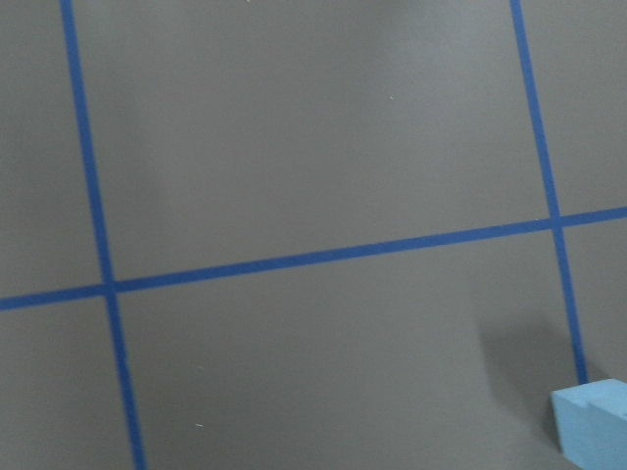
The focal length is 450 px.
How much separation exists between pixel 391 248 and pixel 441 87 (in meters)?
0.161

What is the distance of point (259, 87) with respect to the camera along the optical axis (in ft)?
1.395

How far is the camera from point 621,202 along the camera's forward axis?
1.443 feet

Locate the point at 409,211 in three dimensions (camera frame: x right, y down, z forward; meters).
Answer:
(0.091, -0.023, 0.428)

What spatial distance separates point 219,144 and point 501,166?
26.7 cm

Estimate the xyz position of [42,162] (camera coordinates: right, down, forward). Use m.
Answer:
(-0.246, -0.068, 0.412)

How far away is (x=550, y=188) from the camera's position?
43.6 centimetres

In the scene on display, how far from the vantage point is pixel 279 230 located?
420 mm

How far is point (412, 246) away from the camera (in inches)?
16.78

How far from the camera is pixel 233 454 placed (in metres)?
0.409

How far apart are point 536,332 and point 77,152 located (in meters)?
0.458

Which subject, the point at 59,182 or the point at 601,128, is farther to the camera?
the point at 601,128

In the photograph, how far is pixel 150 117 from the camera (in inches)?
16.50

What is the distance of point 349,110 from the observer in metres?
0.429

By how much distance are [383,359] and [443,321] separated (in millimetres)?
66

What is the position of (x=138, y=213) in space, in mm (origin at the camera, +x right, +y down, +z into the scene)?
(-159, -21, 415)

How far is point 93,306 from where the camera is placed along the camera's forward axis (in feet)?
1.340

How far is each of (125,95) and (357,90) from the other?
0.214m

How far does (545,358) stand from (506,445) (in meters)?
0.088

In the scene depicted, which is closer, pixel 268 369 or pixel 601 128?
pixel 268 369
